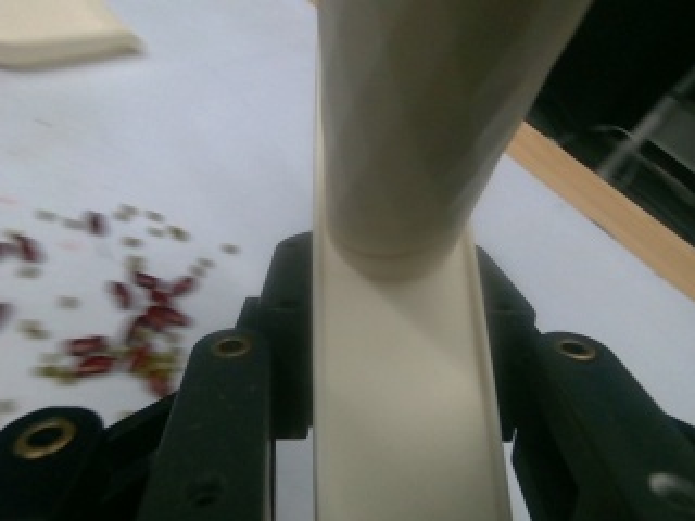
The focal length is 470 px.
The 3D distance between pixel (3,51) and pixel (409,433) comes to 33.7 centimetres.
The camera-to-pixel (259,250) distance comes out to 25.6 centimetres.
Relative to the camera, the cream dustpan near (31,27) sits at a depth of 31.7 centimetres.
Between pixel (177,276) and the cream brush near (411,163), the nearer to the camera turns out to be the cream brush near (411,163).
